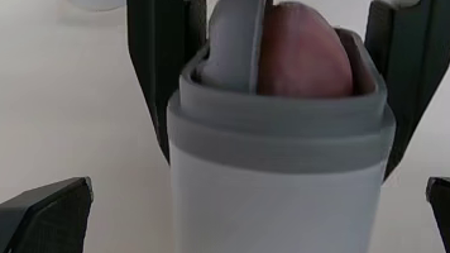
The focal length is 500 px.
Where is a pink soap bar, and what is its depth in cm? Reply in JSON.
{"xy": [304, 62], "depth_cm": 9.2}
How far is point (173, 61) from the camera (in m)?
0.115
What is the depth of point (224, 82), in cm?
9.4
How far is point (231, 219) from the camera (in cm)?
9.6
